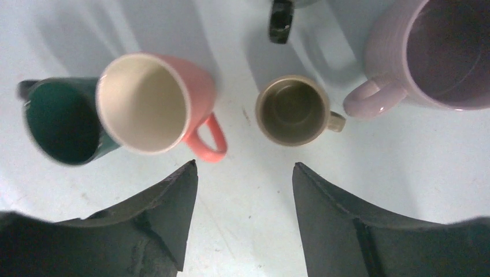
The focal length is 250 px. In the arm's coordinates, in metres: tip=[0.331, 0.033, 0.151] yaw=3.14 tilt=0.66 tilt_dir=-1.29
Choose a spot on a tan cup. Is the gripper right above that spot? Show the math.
Tan cup: pixel (294, 115)
Going straight down, the gripper lands at: (265, 131)
Gap right in the picture ≈ 0.025 m
Gap up in the picture ≈ 0.008 m
Picture right, in the arm's axes = (cos(yaw), sin(yaw)) = (cos(3.14), sin(3.14)) = (-1.000, 0.002)
Picture up, in the arm's axes = (-sin(yaw), cos(yaw)) = (-0.002, -1.000)
Move = gap right · picture right + gap up · picture up = 0.025 · (-1.000, 0.002) + 0.008 · (-0.002, -1.000) = (-0.025, -0.008) m
Goal = tip + move = (0.331, 0.033) + (-0.025, -0.008) = (0.306, 0.025) m
Length of the move = √((-0.025)² + (-0.008)²) = 0.026 m
Lined up (within 0.02 m)? 0.026 ≥ 0.02, so no
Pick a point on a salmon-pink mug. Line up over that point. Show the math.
Salmon-pink mug: pixel (155, 97)
Going straight down, the gripper lands at: (265, 131)
Gap right in the picture ≈ -0.124 m
Gap up in the picture ≈ 0.028 m
Picture right, in the arm's axes = (cos(yaw), sin(yaw)) = (cos(3.14), sin(3.14)) = (-1.000, 0.002)
Picture up, in the arm's axes = (-sin(yaw), cos(yaw)) = (-0.002, -1.000)
Move = gap right · picture right + gap up · picture up = -0.124 · (-1.000, 0.002) + 0.028 · (-0.002, -1.000) = (0.124, -0.028) m
Goal = tip + move = (0.331, 0.033) + (0.124, -0.028) = (0.455, 0.005) m
Length of the move = √(0.124² + (-0.028)²) = 0.127 m
Lined up before the move (within 0.02 m)? 0.127 ≥ 0.02, so no
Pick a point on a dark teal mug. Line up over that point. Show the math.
Dark teal mug: pixel (69, 134)
Going straight down, the gripper lands at: (265, 131)
Gap right in the picture ≈ -0.224 m
Gap up in the picture ≈ -0.013 m
Picture right, in the arm's axes = (cos(yaw), sin(yaw)) = (cos(3.14), sin(3.14)) = (-1.000, 0.002)
Picture up, in the arm's axes = (-sin(yaw), cos(yaw)) = (-0.002, -1.000)
Move = gap right · picture right + gap up · picture up = -0.224 · (-1.000, 0.002) + (-0.013) · (-0.002, -1.000) = (0.224, 0.013) m
Goal = tip + move = (0.331, 0.033) + (0.224, 0.013) = (0.555, 0.046) m
Length of the move = √(0.224² + 0.013²) = 0.224 m
Lined up before the move (within 0.02 m)? 0.224 ≥ 0.02, so no
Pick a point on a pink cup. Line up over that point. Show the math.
Pink cup: pixel (427, 52)
Going straight down, the gripper lands at: (265, 131)
Gap right in the picture ≈ 0.148 m
Gap up in the picture ≈ 0.074 m
Picture right, in the arm's axes = (cos(yaw), sin(yaw)) = (cos(3.14), sin(3.14)) = (-1.000, 0.002)
Picture up, in the arm's axes = (-sin(yaw), cos(yaw)) = (-0.002, -1.000)
Move = gap right · picture right + gap up · picture up = 0.148 · (-1.000, 0.002) + 0.074 · (-0.002, -1.000) = (-0.148, -0.074) m
Goal = tip + move = (0.331, 0.033) + (-0.148, -0.074) = (0.183, -0.041) m
Length of the move = √((-0.148)² + (-0.074)²) = 0.165 m
Lined up before the move (within 0.02 m)? 0.165 ≥ 0.02, so no
